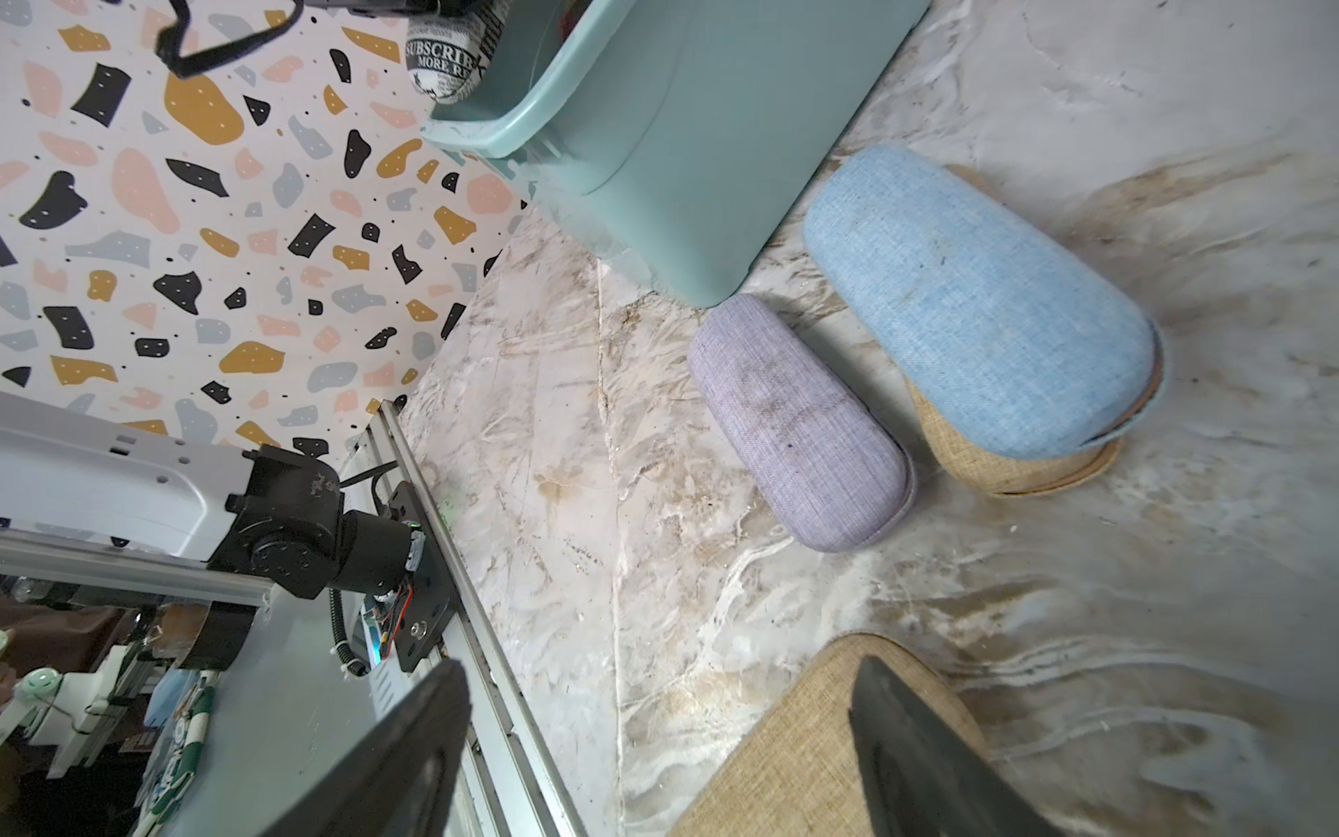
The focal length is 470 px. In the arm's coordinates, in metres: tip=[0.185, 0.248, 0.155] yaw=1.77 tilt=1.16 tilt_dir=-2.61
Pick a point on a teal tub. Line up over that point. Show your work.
Teal tub: at (667, 126)
Where the gripper would land: (868, 718)
Offset right in the image ~ -0.008 m
Offset up in the image ~ 0.237 m
Image right, in the arm's axes = (cos(yaw), sin(yaw)) = (cos(1.77), sin(1.77)) = (-0.198, 0.980)
Image up, in the arm's axes = (-sin(yaw), cos(yaw)) = (-0.980, -0.198)
Move = offset right * image right + offset up * image up = -0.008 * (-0.198, 0.980) + 0.237 * (-0.980, -0.198) = (-0.231, -0.055) m
New position = tip + move = (0.185, 0.248) + (-0.231, -0.055) = (-0.046, 0.193) m
Length of the move = sqrt((-0.231)**2 + (-0.055)**2) = 0.237 m
Lined up to begin with (within 0.02 m)? 0.237 >= 0.02, so no
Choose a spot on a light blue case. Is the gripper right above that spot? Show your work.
Light blue case: at (1020, 341)
Where the gripper would land: (868, 718)
Offset right in the image ~ 0.089 m
Offset up in the image ~ 0.091 m
Image right, in the arm's axes = (cos(yaw), sin(yaw)) = (cos(1.77), sin(1.77)) = (-0.198, 0.980)
Image up, in the arm's axes = (-sin(yaw), cos(yaw)) = (-0.980, -0.198)
Move = offset right * image right + offset up * image up = 0.089 * (-0.198, 0.980) + 0.091 * (-0.980, -0.198) = (-0.107, 0.069) m
New position = tip + move = (0.185, 0.248) + (-0.107, 0.069) = (0.078, 0.317) m
Length of the move = sqrt((-0.107)**2 + 0.069**2) = 0.127 m
Lined up (within 0.02 m)? 0.127 >= 0.02, so no
